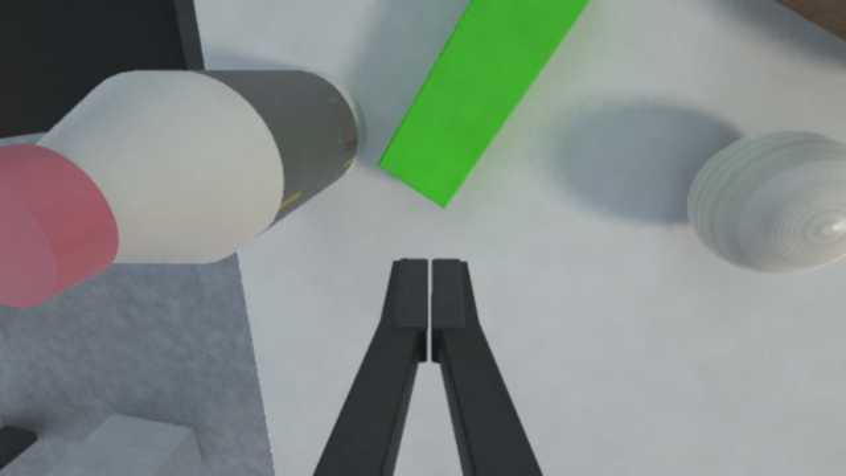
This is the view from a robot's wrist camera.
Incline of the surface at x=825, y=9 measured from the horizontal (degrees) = 90 degrees
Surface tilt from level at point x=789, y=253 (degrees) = 25 degrees
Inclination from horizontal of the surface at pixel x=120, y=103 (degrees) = 63 degrees
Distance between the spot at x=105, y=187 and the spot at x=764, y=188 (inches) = 7.6 inches
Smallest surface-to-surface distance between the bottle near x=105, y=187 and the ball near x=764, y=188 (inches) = 5.9 inches
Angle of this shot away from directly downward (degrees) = 25 degrees
